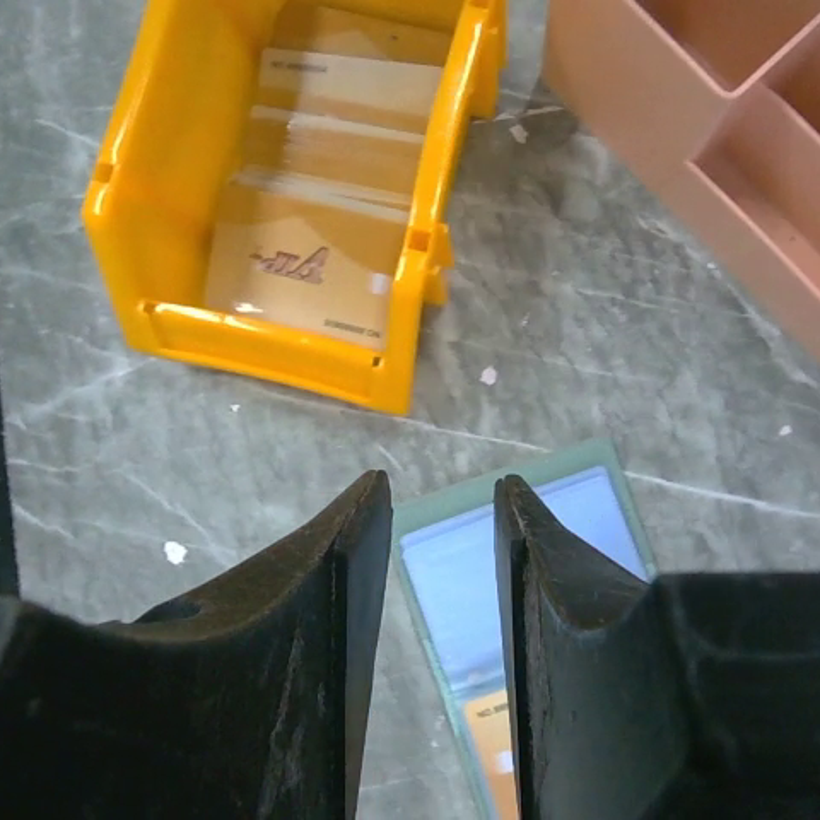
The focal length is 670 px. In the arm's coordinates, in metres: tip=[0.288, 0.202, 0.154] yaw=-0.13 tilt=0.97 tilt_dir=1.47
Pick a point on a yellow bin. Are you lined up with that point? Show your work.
Yellow bin: at (187, 93)
Going straight down, the gripper lands at: (474, 473)
Gap right in the image ≈ -0.106 m
Gap up in the image ≈ 0.143 m
Image right, in the arm's axes = (cos(yaw), sin(yaw)) = (cos(-0.13), sin(-0.13)) = (0.992, -0.130)
Image up, in the arm's axes = (-sin(yaw), cos(yaw)) = (0.130, 0.992)
Move = gap right × image right + gap up × image up = -0.106 × (0.992, -0.130) + 0.143 × (0.130, 0.992) = (-0.087, 0.156) m
Goal = tip + move = (0.288, 0.202) + (-0.087, 0.156) = (0.201, 0.358) m
Length of the move = √((-0.087)² + 0.156²) = 0.179 m
Lined up (within 0.02 m)? 0.179 ≥ 0.02, so no
